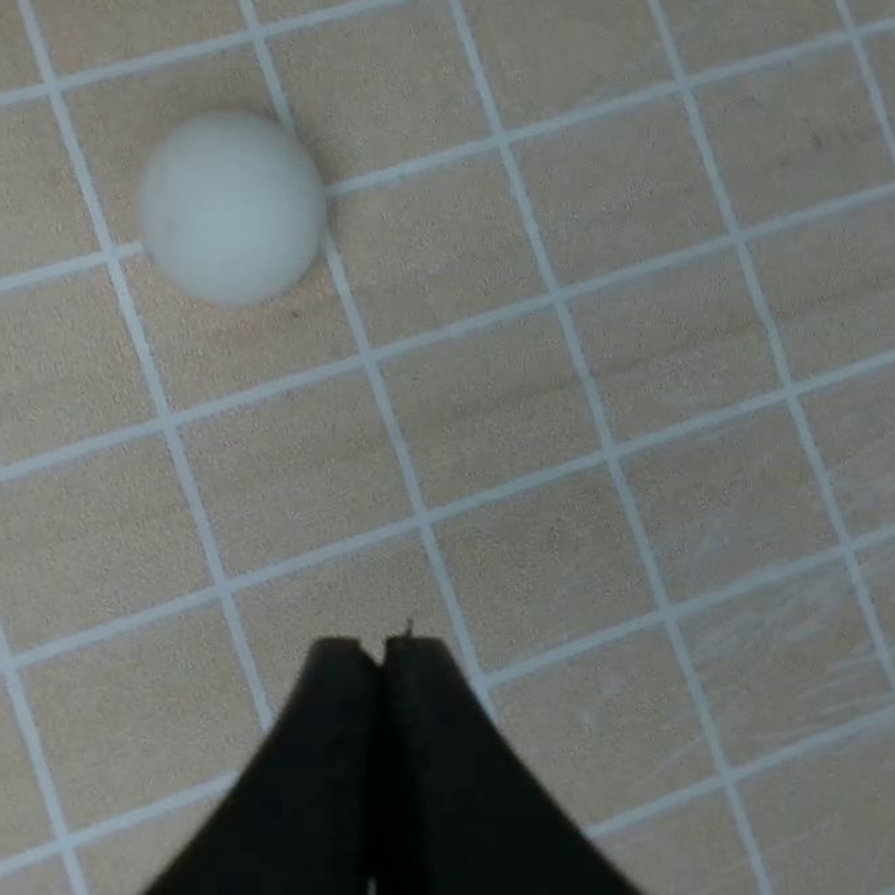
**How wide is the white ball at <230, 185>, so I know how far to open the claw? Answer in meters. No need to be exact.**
Approximately 0.04 m.

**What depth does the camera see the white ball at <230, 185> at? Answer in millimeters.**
The depth is 239 mm.

